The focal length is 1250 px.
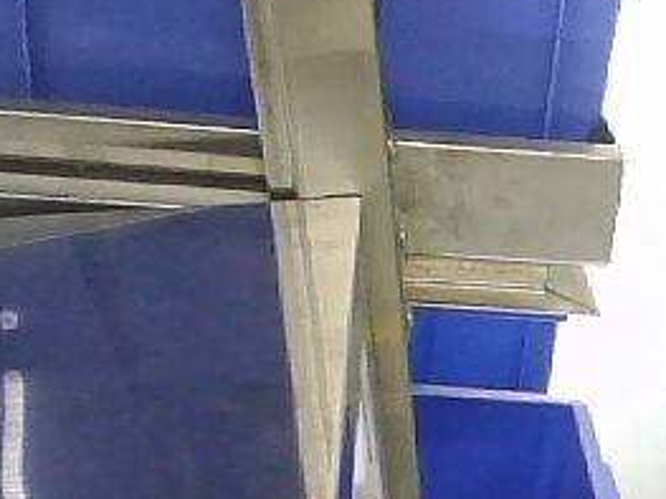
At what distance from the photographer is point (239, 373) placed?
1.627 feet

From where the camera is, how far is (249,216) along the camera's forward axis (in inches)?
25.68

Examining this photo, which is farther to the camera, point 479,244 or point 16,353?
point 479,244

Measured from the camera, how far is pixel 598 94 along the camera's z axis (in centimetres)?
75.0

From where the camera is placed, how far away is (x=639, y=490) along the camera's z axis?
169.3 centimetres

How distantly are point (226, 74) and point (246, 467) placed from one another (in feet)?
1.168

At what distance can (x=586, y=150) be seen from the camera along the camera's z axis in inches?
28.24

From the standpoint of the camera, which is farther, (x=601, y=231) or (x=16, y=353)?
(x=601, y=231)

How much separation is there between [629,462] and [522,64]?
113.8 centimetres

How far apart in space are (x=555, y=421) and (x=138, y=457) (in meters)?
0.889

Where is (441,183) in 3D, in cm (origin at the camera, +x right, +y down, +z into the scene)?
(6.2, -3.8, 72.3)

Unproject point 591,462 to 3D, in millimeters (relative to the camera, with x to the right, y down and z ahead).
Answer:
(241, 200, 1153)

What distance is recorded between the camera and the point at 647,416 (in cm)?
185.8

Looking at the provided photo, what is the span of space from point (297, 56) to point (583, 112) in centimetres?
19.9

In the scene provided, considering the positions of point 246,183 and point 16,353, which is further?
point 246,183

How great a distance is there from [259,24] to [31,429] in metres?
0.254

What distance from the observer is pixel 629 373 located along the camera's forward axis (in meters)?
1.983

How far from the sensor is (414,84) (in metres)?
0.751

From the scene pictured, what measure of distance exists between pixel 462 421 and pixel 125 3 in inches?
26.76

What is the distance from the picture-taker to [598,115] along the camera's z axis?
2.478 ft

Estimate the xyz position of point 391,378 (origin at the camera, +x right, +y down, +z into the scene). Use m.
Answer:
(0.033, 0.073, 0.709)
